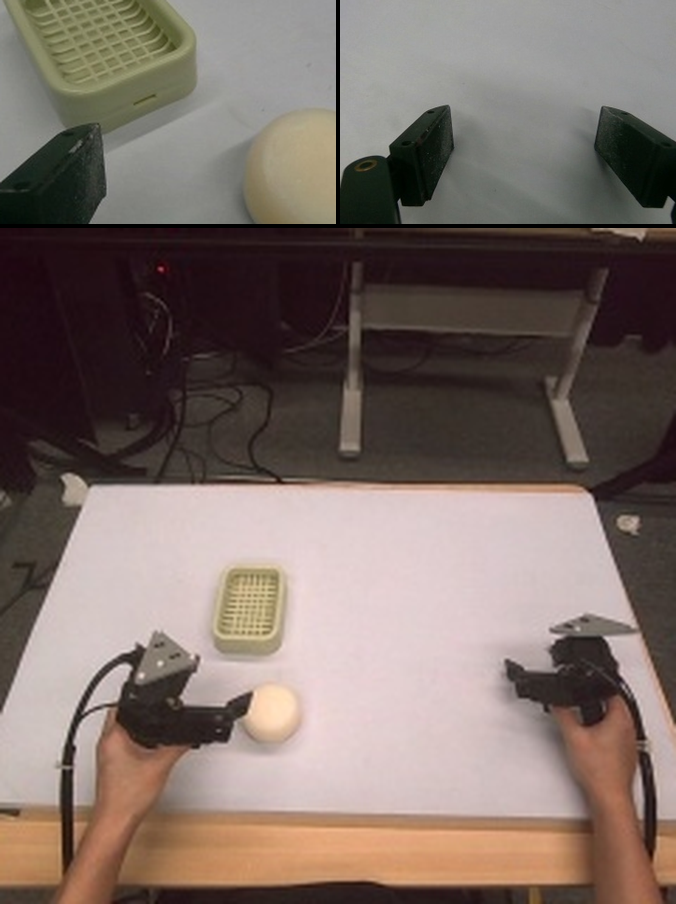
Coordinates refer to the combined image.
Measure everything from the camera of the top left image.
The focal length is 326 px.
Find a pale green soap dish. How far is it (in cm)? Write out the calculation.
Pixel: (101, 36)
Opposite edges: (37, 67), (165, 3)
Span in the image = √((165 - 37)² + (67 - 3)²) = 143 px
True span ≈ 8.4 cm
Depth = focal length · true span / span in the image = 326 · 8.4 / 143 = 19.1 cm
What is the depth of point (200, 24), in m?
0.241
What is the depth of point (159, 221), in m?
0.154
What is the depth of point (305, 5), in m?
0.265
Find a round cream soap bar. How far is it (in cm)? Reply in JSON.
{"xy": [308, 182], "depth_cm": 13.5}
